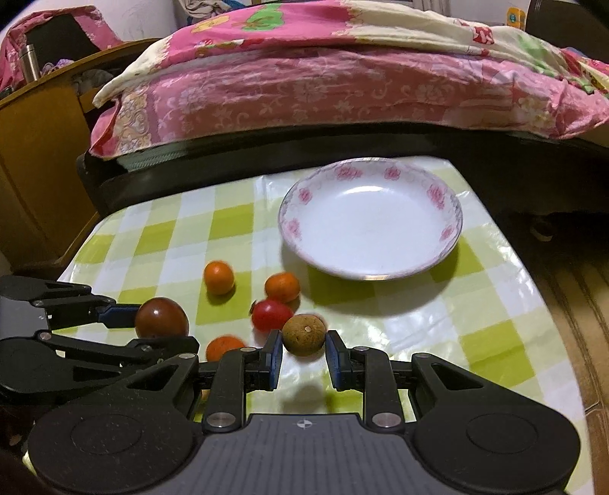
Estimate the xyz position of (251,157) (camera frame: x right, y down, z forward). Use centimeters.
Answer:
(-8.0, -15.8, 37.4)

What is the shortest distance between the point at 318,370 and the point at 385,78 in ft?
1.167

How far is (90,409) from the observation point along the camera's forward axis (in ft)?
0.153

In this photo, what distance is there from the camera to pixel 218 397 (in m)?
0.066

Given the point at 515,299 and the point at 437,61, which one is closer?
the point at 515,299

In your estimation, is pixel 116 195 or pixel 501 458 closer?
pixel 501 458

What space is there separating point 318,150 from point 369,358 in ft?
1.101

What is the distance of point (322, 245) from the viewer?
281 mm

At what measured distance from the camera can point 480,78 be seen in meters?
0.279

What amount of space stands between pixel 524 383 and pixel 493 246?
14.7cm

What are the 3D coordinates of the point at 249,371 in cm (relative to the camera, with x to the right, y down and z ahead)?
(-2.1, 3.7, 9.6)

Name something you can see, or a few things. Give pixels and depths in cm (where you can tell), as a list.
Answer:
- small tan round fruit [305, 334]: 13.6 cm
- wooden cabinet [34, 171]

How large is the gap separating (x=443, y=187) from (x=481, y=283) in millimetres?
114

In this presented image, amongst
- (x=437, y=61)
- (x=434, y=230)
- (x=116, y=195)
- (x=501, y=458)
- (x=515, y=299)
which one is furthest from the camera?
(x=116, y=195)

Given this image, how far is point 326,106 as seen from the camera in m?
0.334

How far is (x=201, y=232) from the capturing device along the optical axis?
0.334 m

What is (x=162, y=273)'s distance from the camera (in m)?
0.297

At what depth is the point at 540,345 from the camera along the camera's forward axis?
0.172 meters
